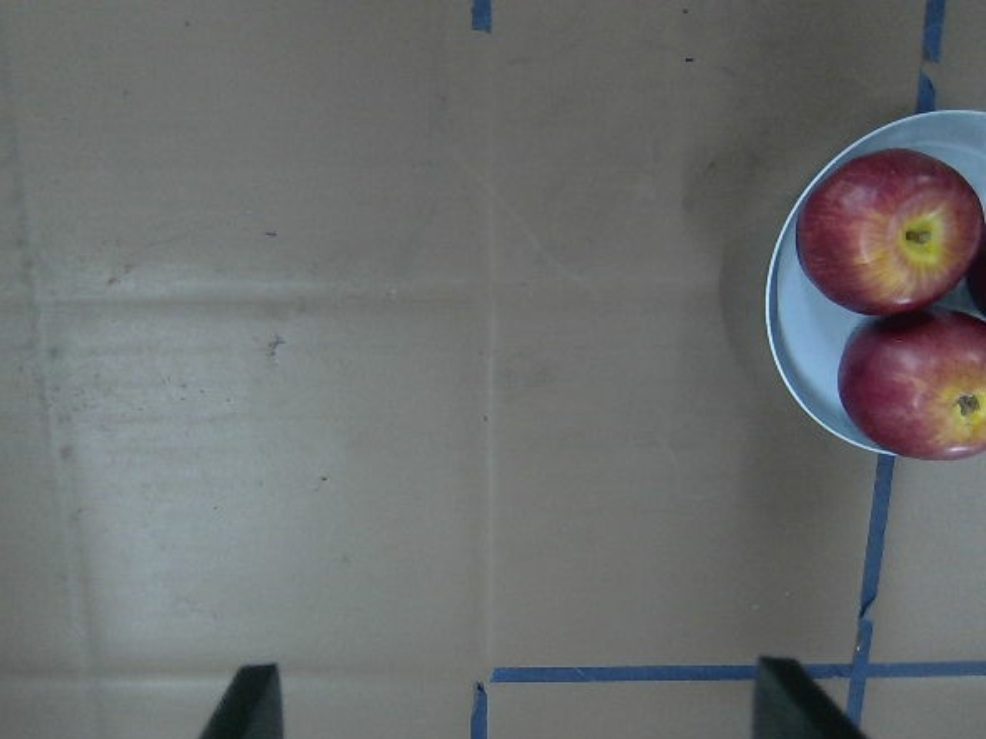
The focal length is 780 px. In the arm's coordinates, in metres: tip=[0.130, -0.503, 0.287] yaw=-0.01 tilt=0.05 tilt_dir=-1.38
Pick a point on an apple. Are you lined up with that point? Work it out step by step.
Apple: at (891, 234)
Going straight down, the gripper lands at: (475, 426)
Error right in the picture ≈ 0.192 m
Error up in the picture ≈ 0.099 m
Picture right, in the arm's axes = (cos(yaw), sin(yaw)) = (cos(-0.01), sin(-0.01)) = (1.000, -0.010)
Picture up, in the arm's axes = (-sin(yaw), cos(yaw)) = (0.010, 1.000)
Move = error right × picture right + error up × picture up = 0.192 × (1.000, -0.010) + 0.099 × (0.010, 1.000) = (0.193, 0.097) m
Goal = tip + move = (0.130, -0.503) + (0.193, 0.097) = (0.323, -0.406) m
Distance to move = √(0.193² + 0.097²) = 0.216 m
Lined up (within 0.02 m)? 0.216 ≥ 0.02, so no
